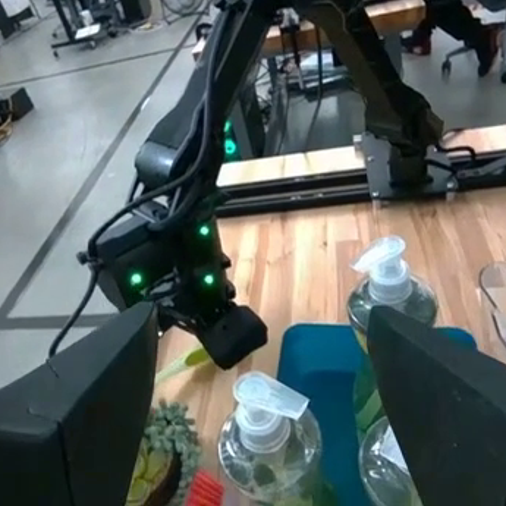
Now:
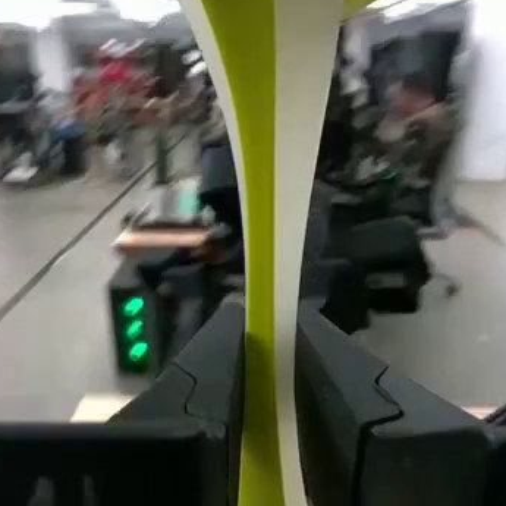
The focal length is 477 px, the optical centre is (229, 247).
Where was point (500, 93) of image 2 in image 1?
out of view
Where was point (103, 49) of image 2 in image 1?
out of view
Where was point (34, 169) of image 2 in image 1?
[97, 26]
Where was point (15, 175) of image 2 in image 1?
[81, 35]
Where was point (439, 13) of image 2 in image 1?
out of view
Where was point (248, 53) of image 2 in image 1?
moved
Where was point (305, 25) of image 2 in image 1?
out of view
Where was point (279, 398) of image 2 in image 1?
moved
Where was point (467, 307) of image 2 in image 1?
out of view
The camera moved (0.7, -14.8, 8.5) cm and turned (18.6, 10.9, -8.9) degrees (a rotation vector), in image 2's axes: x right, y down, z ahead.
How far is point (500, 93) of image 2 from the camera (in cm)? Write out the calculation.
Match in image 1: out of view, so can't triangulate
Depth ≈ 464.2 cm
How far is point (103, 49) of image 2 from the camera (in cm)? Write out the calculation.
Match in image 1: out of view, so can't triangulate
Depth ≈ 520.8 cm
